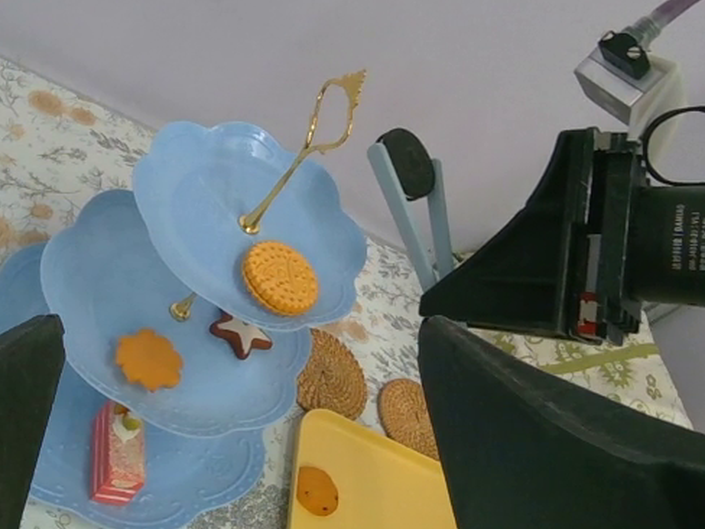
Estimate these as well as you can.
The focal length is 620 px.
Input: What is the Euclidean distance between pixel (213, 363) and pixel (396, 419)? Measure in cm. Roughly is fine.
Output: 29 cm
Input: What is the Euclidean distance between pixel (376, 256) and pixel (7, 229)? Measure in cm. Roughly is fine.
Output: 47 cm
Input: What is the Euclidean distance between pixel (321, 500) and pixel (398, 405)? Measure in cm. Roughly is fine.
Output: 17 cm
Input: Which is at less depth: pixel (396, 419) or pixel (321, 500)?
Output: pixel (321, 500)
